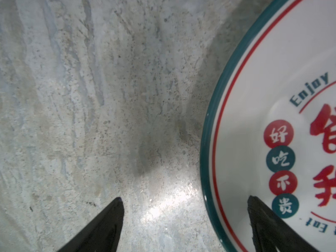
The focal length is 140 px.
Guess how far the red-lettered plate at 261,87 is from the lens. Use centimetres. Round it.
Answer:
8 cm
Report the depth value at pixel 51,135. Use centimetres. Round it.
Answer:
12 cm
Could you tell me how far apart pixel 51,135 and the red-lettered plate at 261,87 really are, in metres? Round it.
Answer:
0.16 m
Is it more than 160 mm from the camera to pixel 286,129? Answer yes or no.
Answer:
no
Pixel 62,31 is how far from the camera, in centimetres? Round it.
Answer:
11 cm
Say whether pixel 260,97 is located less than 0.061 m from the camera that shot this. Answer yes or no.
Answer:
no
